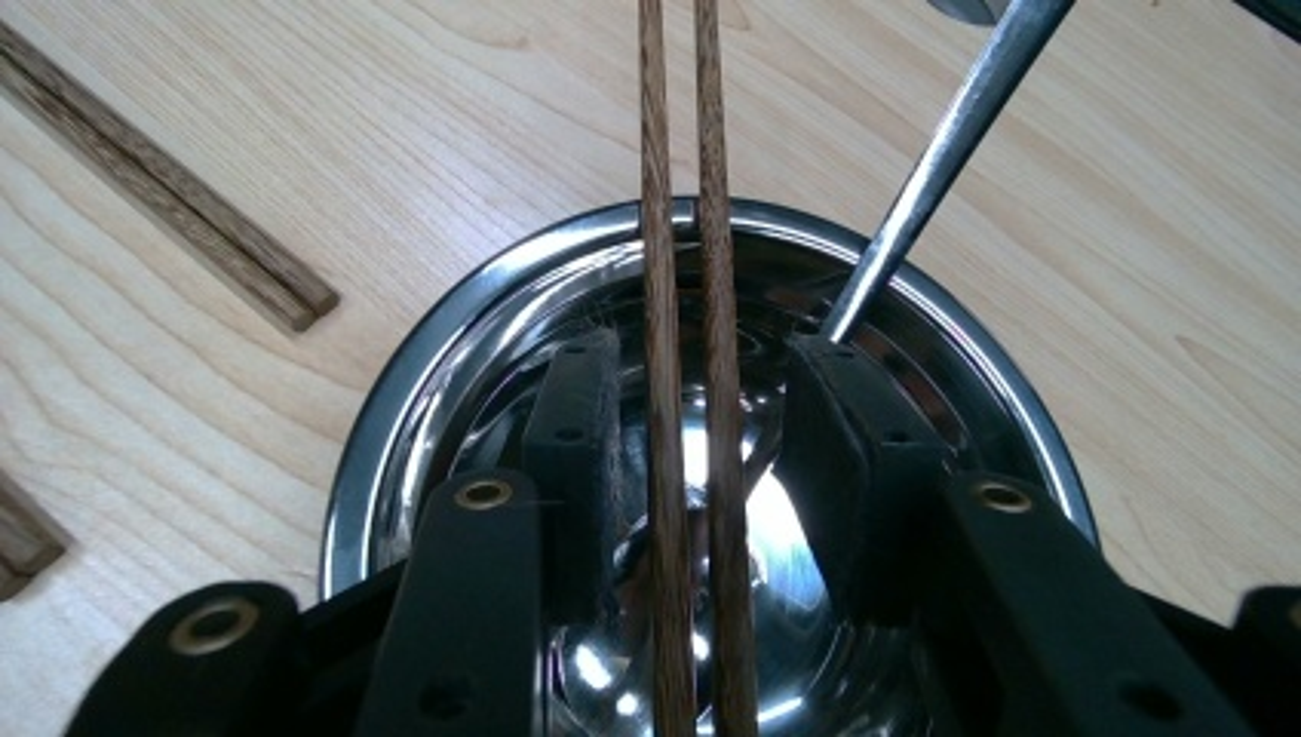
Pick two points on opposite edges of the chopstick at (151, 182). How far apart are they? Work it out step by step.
Physical size ≈ 1.3 cm
Opposite edges: (138, 199), (171, 159)
Size in pixels = √((171 - 138)² + (199 - 159)²) = 52 px
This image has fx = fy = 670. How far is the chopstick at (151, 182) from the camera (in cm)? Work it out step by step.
Depth = focal length × physical size / size in pixels = 670 × 1.3 / 52 = 16.8 cm
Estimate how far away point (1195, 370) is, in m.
0.208
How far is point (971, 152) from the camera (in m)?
0.130
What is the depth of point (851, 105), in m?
0.224
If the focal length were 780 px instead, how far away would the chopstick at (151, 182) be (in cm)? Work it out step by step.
Depth = focal length × physical size / size in pixels = 780 × 1.3 / 52 = 19.5 cm
